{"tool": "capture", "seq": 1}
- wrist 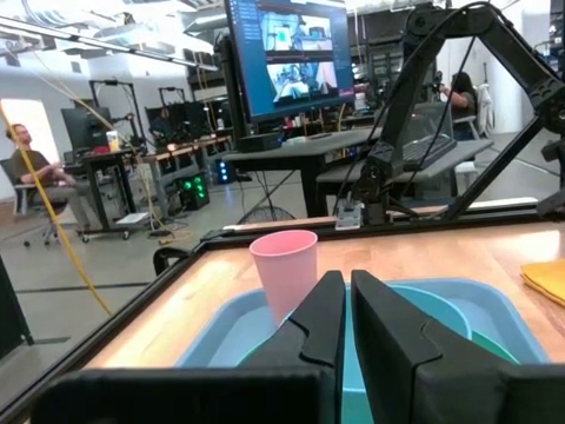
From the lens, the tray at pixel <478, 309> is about 0.45 meters away.
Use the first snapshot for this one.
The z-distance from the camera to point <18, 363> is 2.35 meters.
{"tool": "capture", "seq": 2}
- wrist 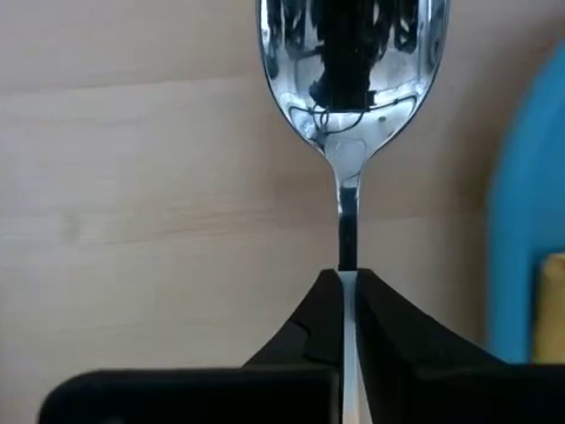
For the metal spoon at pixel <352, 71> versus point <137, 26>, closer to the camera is the metal spoon at pixel <352, 71>.
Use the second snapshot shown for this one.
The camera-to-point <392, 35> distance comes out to 0.09 meters.
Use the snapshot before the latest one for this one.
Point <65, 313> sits 2.82 meters from the camera.
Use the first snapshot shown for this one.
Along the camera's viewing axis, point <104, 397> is 0.04 meters out.
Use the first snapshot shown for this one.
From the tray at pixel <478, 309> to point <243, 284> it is 0.37 meters.
